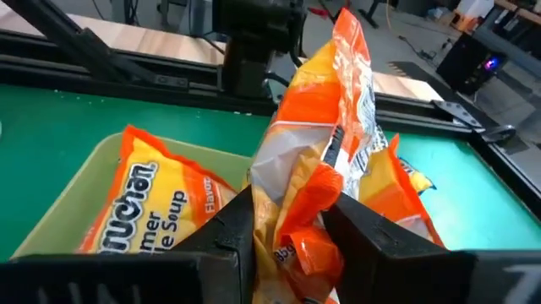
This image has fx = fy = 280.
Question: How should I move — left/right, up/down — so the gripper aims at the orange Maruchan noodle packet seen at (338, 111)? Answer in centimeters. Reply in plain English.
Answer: 1.3 cm to the right and 3.5 cm up in the tool frame.

